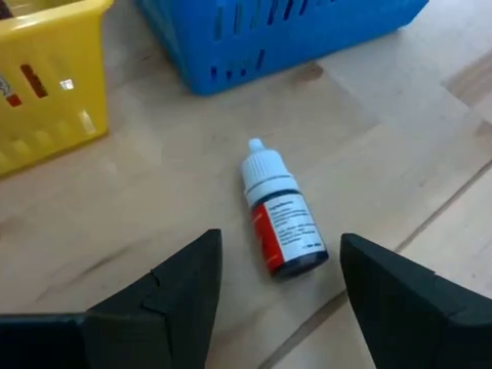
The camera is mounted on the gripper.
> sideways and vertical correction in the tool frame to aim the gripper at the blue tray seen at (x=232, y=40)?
1.7 cm to the left; 6.4 cm up.
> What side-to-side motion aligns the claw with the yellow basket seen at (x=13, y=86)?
7.0 cm to the left.
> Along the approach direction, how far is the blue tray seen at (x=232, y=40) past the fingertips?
Approx. 2.7 cm.
